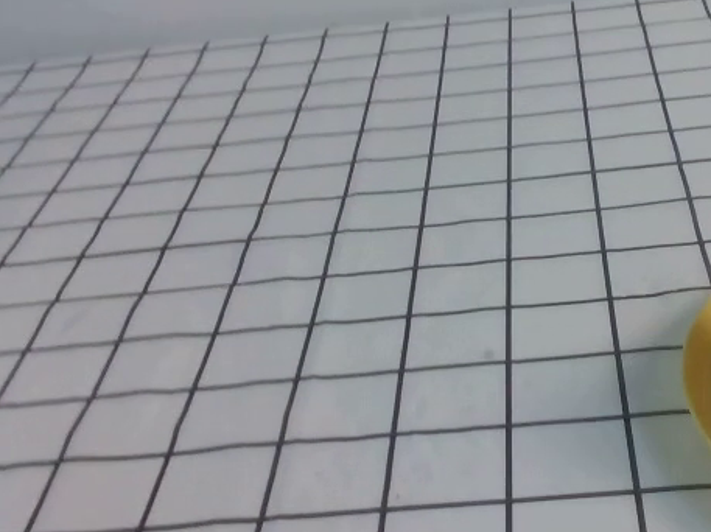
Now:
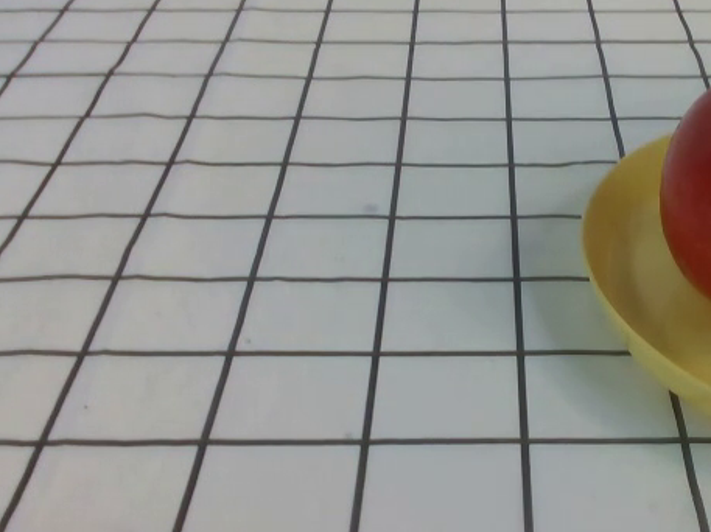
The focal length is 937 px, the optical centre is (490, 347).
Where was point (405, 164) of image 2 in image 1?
[514, 306]
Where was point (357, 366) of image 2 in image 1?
[493, 515]
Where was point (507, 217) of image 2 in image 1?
[612, 352]
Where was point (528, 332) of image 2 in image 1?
[641, 468]
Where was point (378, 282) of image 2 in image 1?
[503, 428]
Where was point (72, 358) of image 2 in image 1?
[252, 525]
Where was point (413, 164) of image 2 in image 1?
[521, 305]
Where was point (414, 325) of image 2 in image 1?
[539, 470]
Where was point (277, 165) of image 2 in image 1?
[403, 318]
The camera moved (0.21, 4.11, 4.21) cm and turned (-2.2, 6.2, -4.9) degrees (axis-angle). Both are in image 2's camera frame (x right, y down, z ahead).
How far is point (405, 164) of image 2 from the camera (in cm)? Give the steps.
Match in image 1: (514, 306)
Lens distortion: small
Corrected for the turn = (514, 306) rotated by (2.2, -6.2, 4.9) degrees = (417, 268)
Shift in y = 268 - 164 = 104 px
Pixels from centre = 268 - 347 = -79 px
Depth = (focal length * move down - pixels from centre * move ahead) / shift = (937 * 4.11 - (-79) * 4.21) / 104 = (3851.07 - (-332.59)) / 104 = 4183.66 / 104 = 40.2 cm
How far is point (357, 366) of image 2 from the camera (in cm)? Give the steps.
Match in image 1: (493, 515)
Lens distortion: small
Corrected for the turn = (493, 515) rotated by (2.2, -6.2, 4.9) degrees = (379, 474)
Shift in y = 474 - 366 = 108 px
Pixels from centre = 474 - 347 = 127 px
Depth = (focal length * move down - pixels from centre * move ahead) / shift = (937 * 4.11 - 127 * 4.21) / 108 = (3851.07 - 534.67) / 108 = 3316.4 / 108 = 30.7 cm
